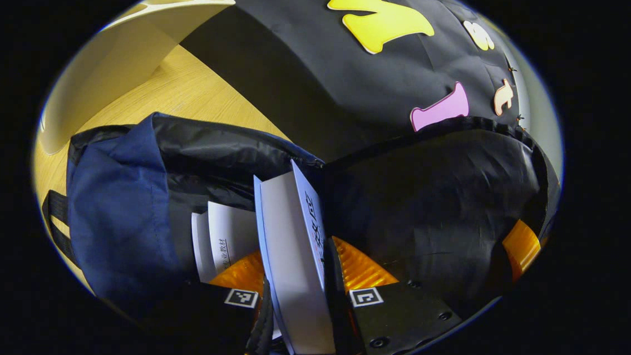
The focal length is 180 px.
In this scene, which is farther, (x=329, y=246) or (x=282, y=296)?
(x=329, y=246)

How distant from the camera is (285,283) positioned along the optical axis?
0.093 meters

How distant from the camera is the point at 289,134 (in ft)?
1.551

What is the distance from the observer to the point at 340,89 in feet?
1.271

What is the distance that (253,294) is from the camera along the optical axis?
0.067 meters

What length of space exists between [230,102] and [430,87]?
21.85 inches

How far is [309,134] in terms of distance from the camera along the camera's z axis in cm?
47.5

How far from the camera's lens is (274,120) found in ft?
1.446

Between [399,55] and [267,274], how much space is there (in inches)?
21.82

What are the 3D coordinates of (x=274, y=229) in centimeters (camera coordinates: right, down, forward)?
(-2.9, 4.2, 11.6)

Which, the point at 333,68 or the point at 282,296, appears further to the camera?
the point at 333,68

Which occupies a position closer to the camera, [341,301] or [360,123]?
[341,301]

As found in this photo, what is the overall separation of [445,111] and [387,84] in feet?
0.773

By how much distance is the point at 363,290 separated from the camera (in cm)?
7.3

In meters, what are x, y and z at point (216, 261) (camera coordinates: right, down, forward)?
(-0.082, 0.082, 0.116)

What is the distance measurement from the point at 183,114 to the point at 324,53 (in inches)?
13.32

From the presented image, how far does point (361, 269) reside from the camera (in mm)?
101

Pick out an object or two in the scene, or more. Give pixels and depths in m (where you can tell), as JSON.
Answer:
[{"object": "bookshelf", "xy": [134, 54]}, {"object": "thick book", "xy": [293, 249], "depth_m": 0.106}, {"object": "open navy schoolbag", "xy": [118, 204]}]
